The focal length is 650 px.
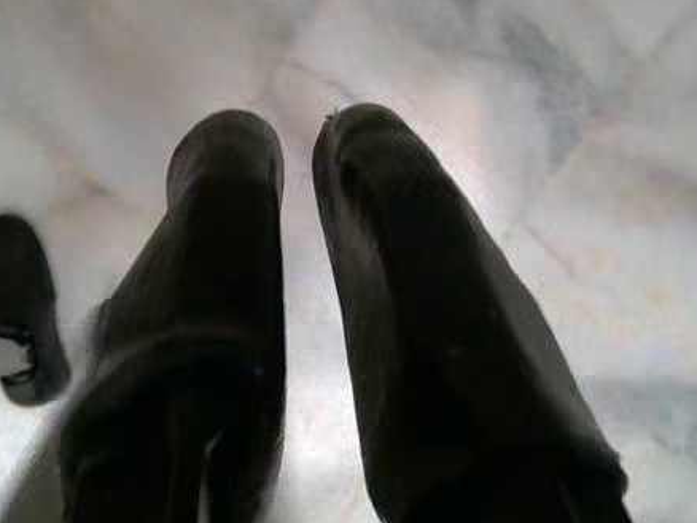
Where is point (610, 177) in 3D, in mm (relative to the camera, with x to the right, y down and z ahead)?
(251, -83, 632)

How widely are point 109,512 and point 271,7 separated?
56.3 cm

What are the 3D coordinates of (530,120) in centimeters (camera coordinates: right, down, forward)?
(17.3, -13.6, 61.5)

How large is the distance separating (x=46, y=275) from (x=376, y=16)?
1.322 ft

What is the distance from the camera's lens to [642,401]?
2.219ft

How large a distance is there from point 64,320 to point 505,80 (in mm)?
489

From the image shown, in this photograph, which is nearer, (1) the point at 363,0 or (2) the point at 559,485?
(2) the point at 559,485

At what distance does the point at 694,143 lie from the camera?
63.1 centimetres

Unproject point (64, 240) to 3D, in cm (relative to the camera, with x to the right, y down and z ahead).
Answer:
(-28.0, -2.0, 60.2)

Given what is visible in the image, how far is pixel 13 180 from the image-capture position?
585 millimetres

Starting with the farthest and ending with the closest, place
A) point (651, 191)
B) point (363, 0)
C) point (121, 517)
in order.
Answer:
point (651, 191)
point (363, 0)
point (121, 517)

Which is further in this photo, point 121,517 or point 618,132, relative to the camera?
point 618,132

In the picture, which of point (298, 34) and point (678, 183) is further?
point (678, 183)

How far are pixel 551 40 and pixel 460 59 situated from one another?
0.286 feet

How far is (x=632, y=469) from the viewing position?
2.261 feet

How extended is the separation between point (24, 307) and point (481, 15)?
1.661 feet

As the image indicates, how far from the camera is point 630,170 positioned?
63.1cm

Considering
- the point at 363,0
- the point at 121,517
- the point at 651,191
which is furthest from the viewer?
the point at 651,191

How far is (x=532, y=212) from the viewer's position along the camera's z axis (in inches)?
24.89

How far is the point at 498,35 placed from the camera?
0.598 meters

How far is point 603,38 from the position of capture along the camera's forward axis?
0.607 metres

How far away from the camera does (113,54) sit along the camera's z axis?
22.40 inches

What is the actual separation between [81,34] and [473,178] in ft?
1.304
